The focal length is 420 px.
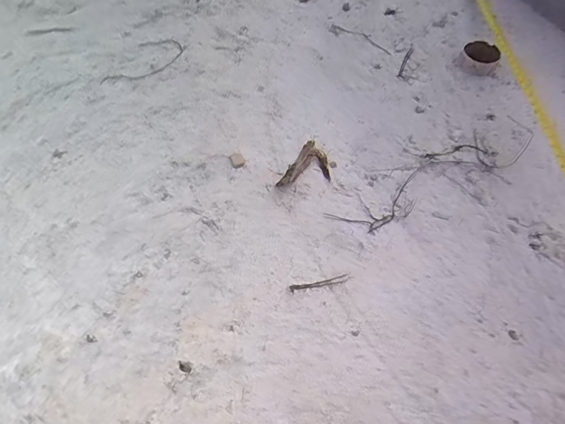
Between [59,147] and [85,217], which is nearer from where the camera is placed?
[85,217]

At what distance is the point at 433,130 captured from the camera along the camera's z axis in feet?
3.05

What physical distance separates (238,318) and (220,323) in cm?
2.9

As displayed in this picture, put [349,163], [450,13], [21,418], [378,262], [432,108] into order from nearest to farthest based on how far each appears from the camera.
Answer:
[21,418]
[378,262]
[349,163]
[432,108]
[450,13]

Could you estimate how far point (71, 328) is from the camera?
654 millimetres

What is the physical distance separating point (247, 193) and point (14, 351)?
45.5 cm

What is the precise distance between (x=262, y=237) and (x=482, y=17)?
883mm

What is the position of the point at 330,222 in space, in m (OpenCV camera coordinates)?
(0.091, 0.020, 0.793)

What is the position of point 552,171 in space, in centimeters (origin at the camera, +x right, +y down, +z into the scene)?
(55.2, -8.2, 87.0)

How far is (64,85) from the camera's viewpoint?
1.01 meters

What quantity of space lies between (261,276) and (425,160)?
0.43 m

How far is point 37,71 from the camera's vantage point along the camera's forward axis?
103.1cm

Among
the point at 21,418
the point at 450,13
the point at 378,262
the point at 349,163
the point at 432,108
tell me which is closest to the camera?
the point at 21,418

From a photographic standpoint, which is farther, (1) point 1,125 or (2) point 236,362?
(1) point 1,125

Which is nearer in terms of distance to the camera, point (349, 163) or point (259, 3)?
point (349, 163)

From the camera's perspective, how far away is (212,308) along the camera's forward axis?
2.243ft

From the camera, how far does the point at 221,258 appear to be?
737 mm

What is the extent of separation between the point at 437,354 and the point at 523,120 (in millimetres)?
594

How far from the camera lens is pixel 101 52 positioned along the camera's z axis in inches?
42.04

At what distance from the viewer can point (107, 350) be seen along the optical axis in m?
0.64

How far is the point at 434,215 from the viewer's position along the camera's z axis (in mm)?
806

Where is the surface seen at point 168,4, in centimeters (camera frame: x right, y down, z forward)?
(-32.5, -59.0, 120.6)

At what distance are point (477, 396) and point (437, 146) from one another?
49.7 cm
